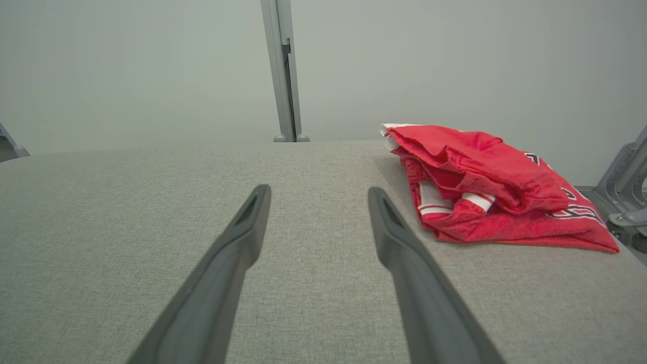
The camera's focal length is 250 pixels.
Estimate the camera's range to pixel (500, 308).
a) 9 centimeters
b) 13 centimeters
c) 19 centimeters
d) 28 centimeters
c
Going by depth from the camera, is pixel (550, 210) the nearer one relative to pixel (98, 67)?
a) No
b) Yes
b
Along the viewing direction, how far away is the garment near (485, 182)?
a) 22 centimeters
b) 48 centimeters
a
